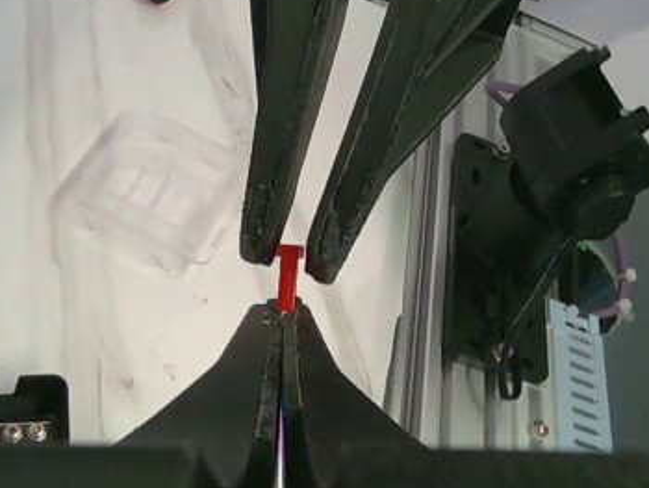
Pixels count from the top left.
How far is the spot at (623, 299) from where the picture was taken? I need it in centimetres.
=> Around 53.3 cm.
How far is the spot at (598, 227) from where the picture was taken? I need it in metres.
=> Close to 0.426 m.
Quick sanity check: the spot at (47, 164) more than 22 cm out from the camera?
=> Yep.
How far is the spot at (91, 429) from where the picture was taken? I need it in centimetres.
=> Depth: 34.5 cm.
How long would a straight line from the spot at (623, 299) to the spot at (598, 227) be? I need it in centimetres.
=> I'd say 13.1 cm.
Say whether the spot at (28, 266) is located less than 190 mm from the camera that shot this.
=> Nope.
